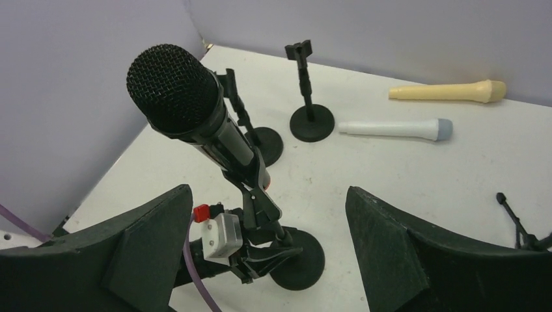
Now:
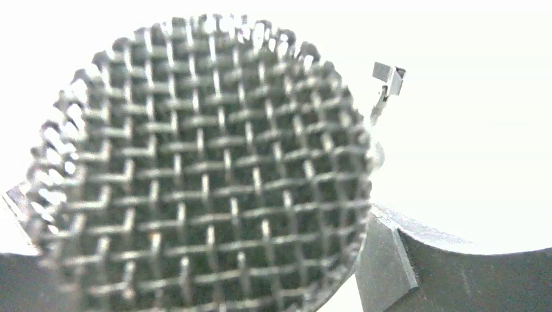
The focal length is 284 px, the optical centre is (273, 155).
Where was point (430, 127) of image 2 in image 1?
[367, 84]
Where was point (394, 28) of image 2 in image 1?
[310, 16]
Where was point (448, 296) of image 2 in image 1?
on the gripper
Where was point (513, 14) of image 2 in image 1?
out of view
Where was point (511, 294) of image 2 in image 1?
on the gripper
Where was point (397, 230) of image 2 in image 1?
on the gripper
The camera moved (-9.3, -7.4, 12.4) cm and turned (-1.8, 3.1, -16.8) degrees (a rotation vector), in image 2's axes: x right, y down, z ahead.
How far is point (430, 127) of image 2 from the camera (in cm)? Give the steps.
Same point in image 1: (367, 84)
Lens distortion: small
Without the rotation = (367, 84) rotated by (1.8, -3.1, 16.8) degrees = (368, 104)
Parallax in x = 368 - 430 = -62 px
Pixels from centre = 368 - 273 = 95 px
Depth = (focal length × move right - pixels from centre × move ahead) / parallax = (284 × (-9.3) - 95 × 12.4) / (-62) = (-2641.2 - 1178) / (-62) = -3819.2 / (-62) = 61.6 cm
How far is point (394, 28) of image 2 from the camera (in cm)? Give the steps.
Same point in image 1: (310, 16)
Lens distortion: small
Without the rotation = (310, 16) rotated by (1.8, -3.1, 16.8) degrees = (335, 21)
Parallax in x = 335 - 394 = -59 px
Pixels from centre = 335 - 273 = 62 px
Depth = (focal length × move right - pixels from centre × move ahead) / parallax = (284 × (-9.3) - 62 × 12.4) / (-59) = (-2641.2 - 768.8) / (-59) = -3410 / (-59) = 57.8 cm
